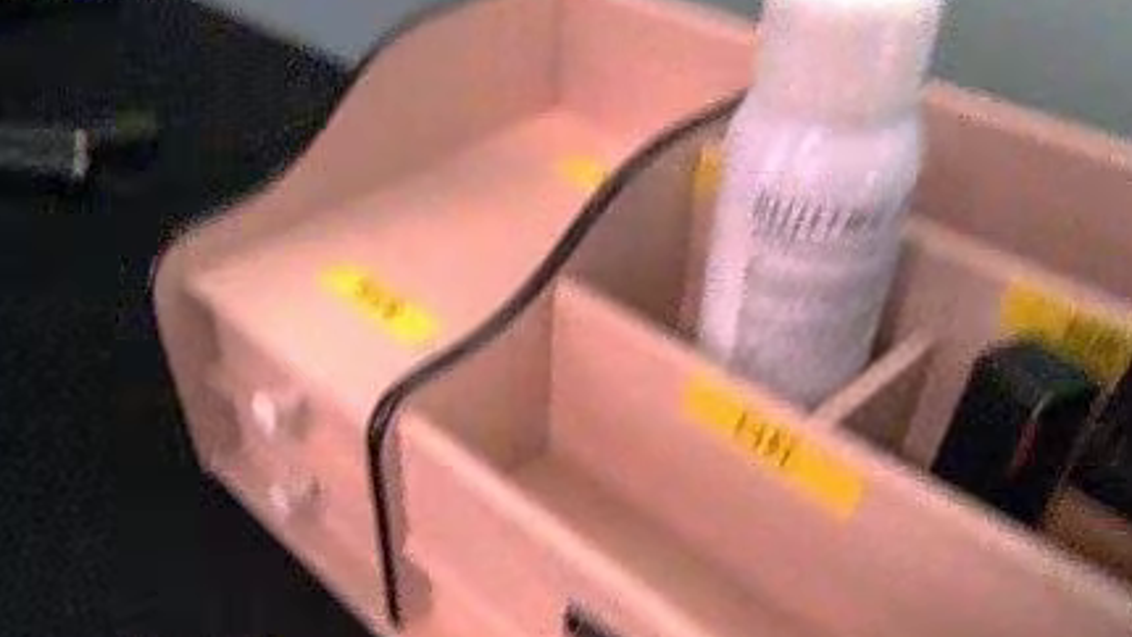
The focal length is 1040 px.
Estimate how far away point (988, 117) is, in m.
0.284
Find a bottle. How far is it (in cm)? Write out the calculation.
Location: (825, 135)
Opposite edges: (724, 146), (911, 190)
Size in pixels = sqrt((911 - 724)^2 + (190 - 146)^2) = 192 px
True size ≈ 4.2 cm
Depth = focal length * true size / size in pixels = 1040 * 4.2 / 192 = 22.8 cm
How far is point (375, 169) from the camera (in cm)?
36.7
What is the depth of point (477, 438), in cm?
29.6
